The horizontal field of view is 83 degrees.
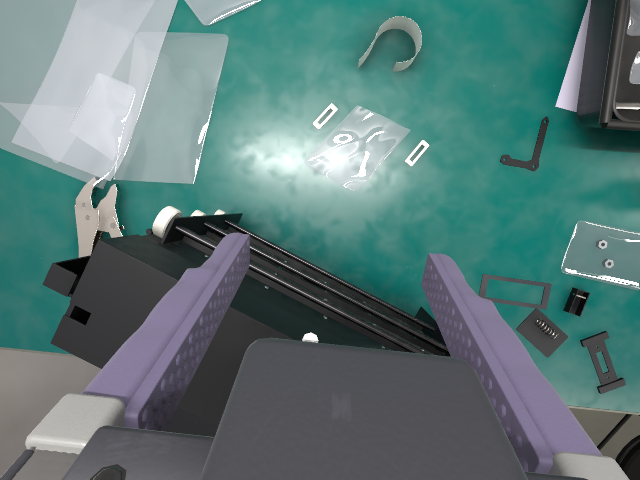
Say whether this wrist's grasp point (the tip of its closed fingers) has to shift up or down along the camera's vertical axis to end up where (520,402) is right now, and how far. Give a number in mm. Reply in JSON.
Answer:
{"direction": "down", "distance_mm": 29}

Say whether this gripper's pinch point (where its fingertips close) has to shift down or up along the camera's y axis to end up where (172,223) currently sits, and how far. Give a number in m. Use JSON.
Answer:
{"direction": "up", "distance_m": 0.020}

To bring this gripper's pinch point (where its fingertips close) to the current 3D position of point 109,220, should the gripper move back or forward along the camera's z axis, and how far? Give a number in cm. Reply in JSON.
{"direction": "forward", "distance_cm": 28.0}

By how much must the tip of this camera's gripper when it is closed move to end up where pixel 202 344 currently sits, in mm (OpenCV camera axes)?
(-44, 23, -58)

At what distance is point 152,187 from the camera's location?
0.457 m

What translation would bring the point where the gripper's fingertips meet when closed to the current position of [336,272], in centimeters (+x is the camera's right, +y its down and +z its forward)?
(1.3, 3.2, 29.5)

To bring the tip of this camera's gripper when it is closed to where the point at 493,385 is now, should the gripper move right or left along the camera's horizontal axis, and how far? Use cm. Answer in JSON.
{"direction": "right", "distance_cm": 3.7}

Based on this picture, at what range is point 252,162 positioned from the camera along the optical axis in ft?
1.483

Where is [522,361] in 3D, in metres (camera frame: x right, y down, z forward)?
(0.056, 0.033, 0.099)

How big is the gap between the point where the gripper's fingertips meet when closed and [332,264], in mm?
295

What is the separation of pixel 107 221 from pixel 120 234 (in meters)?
0.022

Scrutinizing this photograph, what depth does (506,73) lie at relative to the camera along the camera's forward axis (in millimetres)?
438

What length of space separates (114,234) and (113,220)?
0.057 ft

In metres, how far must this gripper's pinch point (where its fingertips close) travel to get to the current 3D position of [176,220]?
0.135

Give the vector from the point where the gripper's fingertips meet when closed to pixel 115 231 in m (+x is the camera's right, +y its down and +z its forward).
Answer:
(-0.262, -0.020, 0.281)

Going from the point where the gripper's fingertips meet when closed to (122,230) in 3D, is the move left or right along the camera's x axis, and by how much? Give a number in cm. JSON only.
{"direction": "left", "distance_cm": 25.6}

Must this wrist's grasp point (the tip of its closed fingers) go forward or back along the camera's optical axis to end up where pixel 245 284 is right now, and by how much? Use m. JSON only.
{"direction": "forward", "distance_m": 0.086}

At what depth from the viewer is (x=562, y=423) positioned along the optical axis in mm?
80

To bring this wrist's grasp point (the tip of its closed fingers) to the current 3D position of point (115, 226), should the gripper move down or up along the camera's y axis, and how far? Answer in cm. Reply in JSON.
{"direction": "up", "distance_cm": 2.6}
